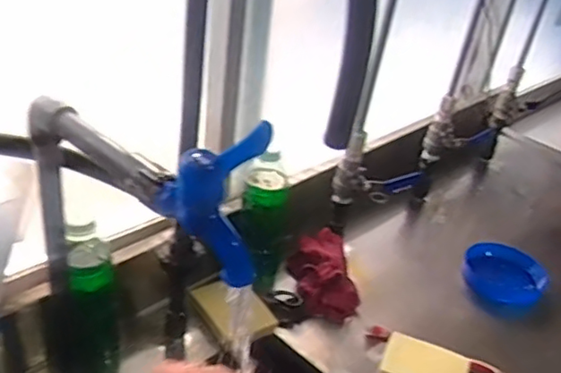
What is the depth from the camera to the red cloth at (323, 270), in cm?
89.2
